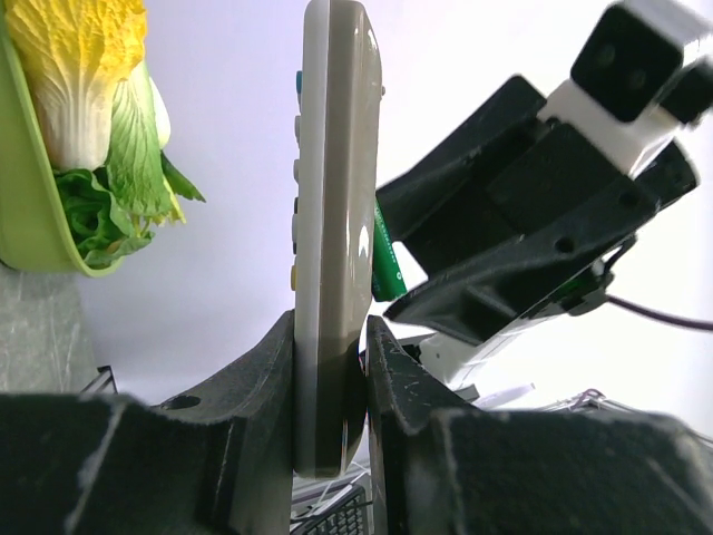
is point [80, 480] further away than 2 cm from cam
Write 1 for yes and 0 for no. 1
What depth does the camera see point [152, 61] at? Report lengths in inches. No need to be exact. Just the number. 28
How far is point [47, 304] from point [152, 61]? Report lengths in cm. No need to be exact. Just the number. 42
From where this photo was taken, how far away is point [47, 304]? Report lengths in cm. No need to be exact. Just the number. 53
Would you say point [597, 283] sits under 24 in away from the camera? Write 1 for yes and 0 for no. 1
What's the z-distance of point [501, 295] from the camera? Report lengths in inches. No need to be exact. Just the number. 8
